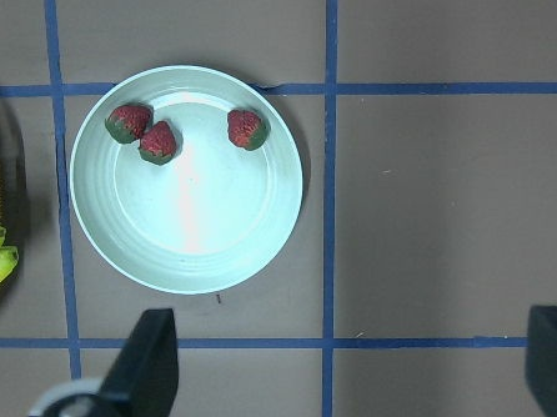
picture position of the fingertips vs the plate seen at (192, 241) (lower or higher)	lower
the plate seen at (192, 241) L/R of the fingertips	left
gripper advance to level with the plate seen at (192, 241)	35.4 cm
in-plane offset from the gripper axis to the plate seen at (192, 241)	12.4 cm to the left / 9.5 cm down
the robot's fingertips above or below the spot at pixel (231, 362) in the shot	above
